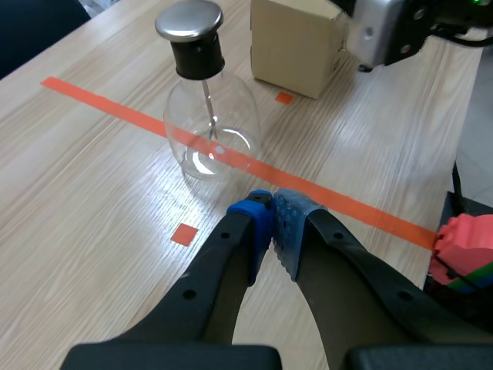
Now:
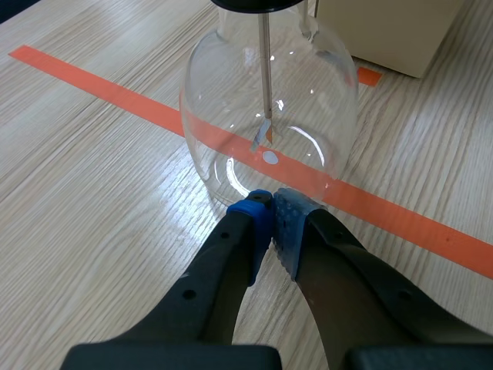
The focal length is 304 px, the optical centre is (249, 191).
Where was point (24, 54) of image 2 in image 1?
[51, 83]
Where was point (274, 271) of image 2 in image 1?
[219, 210]
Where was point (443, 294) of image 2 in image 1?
hidden
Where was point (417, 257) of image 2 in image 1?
hidden
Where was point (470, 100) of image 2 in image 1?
[344, 112]
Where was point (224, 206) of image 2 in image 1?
[191, 178]
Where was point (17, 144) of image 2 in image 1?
[56, 144]
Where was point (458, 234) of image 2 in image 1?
[322, 188]
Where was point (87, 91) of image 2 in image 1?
[100, 109]
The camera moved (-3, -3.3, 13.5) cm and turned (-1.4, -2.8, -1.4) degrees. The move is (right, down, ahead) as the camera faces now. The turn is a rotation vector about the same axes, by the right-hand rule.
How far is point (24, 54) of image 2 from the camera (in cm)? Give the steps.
Same point in image 1: (51, 83)
Lens distortion: small
With the camera's turn undone = (51, 83) rotated by (1.4, 2.8, 1.4) degrees = (73, 73)
Parallax in x = 73 − 24 = 49 px
Pixels from centre = 73 − 249 = -176 px
Depth = (focal length × move right − pixels from centre × move ahead) ÷ parallax = (304 × (-3) − (-176) × 13.5) ÷ 49 = (-912 − (-2376)) ÷ 49 = 1464 ÷ 49 = 29.9 cm
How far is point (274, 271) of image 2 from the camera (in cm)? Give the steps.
Same point in image 1: (219, 210)
Lens distortion: small
With the camera's turn undone = (219, 210) rotated by (1.4, 2.8, 1.4) degrees = (234, 202)
Parallax in y = 202 − 271 = -69 px
Pixels from centre = 202 − 191 = 11 px
Depth = (focal length × move down − pixels from centre × move ahead) ÷ parallax = (304 × (-3.3) − 11 × 13.5) ÷ (-69) = (-1003.2 − 148.5) ÷ (-69) = -1151.7 ÷ (-69) = 16.7 cm
